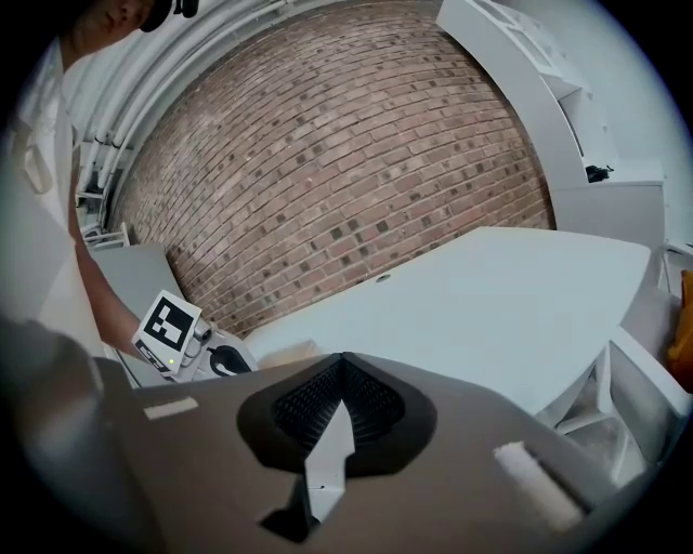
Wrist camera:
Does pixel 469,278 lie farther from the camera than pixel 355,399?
Yes.
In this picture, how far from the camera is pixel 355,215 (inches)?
Approximately 24 in.
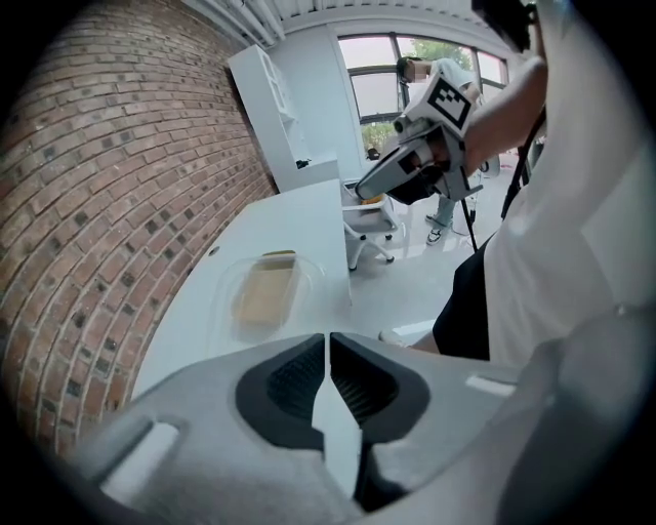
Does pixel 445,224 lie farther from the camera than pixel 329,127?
No.
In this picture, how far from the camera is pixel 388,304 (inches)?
Approximately 39 in.
